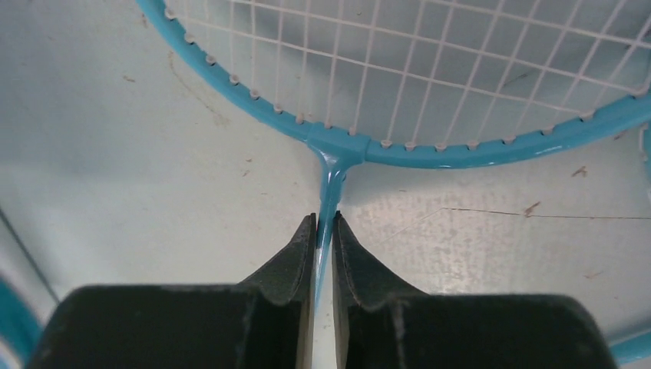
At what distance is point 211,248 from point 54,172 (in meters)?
0.152

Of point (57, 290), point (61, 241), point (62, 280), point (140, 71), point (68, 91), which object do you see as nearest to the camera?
point (140, 71)

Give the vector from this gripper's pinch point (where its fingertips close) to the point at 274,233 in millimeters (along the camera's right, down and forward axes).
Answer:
(-29, 11, 40)

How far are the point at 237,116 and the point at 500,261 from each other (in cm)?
13.1

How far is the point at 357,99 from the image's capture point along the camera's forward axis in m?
0.122

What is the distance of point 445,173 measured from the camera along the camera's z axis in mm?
125

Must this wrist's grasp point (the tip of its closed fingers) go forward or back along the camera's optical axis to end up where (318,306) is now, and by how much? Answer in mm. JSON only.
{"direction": "forward", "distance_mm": 64}

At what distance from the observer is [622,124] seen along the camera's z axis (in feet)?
0.298

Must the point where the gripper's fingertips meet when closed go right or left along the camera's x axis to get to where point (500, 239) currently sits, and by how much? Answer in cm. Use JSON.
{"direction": "right", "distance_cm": 7.1}

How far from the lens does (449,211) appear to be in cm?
13.4

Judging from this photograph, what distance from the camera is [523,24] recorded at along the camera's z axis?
0.089 meters

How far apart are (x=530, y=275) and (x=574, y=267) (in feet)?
0.053

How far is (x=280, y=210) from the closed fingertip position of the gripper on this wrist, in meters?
0.036

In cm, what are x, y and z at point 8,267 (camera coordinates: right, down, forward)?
(-46.3, 12.1, 47.6)

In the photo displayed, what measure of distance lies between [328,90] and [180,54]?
0.062 m

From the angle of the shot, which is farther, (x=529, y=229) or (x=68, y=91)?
(x=68, y=91)

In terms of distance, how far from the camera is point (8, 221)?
1.236ft

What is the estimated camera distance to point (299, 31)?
4.54 inches

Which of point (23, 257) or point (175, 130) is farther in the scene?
point (23, 257)

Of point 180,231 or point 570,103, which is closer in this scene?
point 570,103

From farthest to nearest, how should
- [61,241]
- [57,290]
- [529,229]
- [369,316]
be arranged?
[57,290]
[61,241]
[529,229]
[369,316]

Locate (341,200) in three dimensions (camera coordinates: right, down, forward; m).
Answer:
(0.006, 0.007, 0.155)

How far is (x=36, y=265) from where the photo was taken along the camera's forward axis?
43.6 centimetres

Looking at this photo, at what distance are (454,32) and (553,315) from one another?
0.088 metres

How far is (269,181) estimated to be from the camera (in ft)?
0.547

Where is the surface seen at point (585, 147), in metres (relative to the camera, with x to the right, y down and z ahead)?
(0.079, -0.011, 0.101)

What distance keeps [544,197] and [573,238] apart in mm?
21
